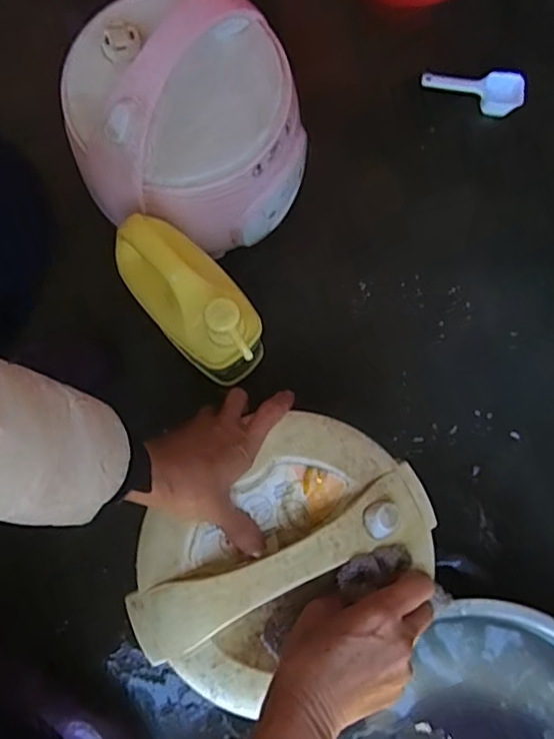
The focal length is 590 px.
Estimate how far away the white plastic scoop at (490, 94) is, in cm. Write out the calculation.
Endpoints: (421, 86), (525, 86)
Actual span ≈ 13.2 cm
Span in the image = 525 − 421 = 104 px
Depth = focal length × actual span / span in the image = 590 × 13.2 / 104 = 74.9 cm
